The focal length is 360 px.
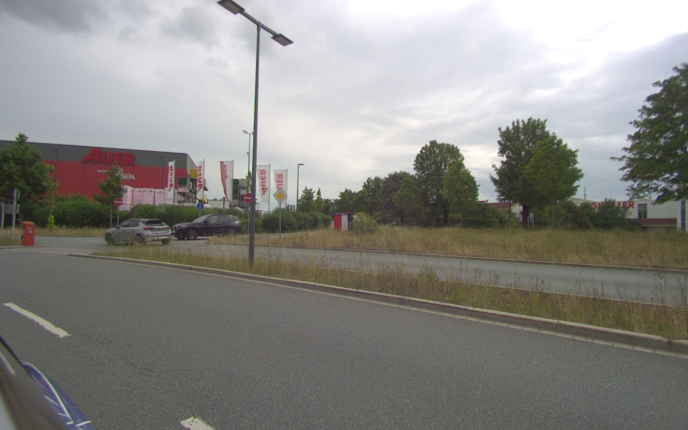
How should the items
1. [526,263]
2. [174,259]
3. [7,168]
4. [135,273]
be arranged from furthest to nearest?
[7,168]
[174,259]
[526,263]
[135,273]

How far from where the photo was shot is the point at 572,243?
15.7 meters

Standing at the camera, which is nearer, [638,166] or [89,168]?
[638,166]

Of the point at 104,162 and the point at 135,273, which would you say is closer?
the point at 135,273

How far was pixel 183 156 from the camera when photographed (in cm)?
5582

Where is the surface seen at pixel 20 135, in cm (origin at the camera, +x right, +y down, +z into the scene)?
(-3494, -837, 3820)

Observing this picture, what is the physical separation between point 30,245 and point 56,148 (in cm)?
4364

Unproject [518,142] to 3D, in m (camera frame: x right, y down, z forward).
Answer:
(18.13, -7.36, 37.53)

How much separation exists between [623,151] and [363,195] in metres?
44.0

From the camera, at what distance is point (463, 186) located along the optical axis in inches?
1528

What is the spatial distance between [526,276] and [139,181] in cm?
5778

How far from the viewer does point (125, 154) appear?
176 feet

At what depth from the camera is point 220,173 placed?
119 ft

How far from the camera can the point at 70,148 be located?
51551 millimetres

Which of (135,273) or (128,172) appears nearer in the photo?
(135,273)

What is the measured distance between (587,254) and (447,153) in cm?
4405

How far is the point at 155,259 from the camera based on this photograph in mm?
11882

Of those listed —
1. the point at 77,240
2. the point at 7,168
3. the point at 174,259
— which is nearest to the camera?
the point at 174,259

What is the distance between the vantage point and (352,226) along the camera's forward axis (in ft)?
85.8

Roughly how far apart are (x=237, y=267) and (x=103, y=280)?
3.03 metres

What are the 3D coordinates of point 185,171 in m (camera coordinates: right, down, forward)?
(-24.94, -6.59, 55.91)

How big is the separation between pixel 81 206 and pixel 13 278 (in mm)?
33304

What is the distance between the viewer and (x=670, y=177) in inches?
977
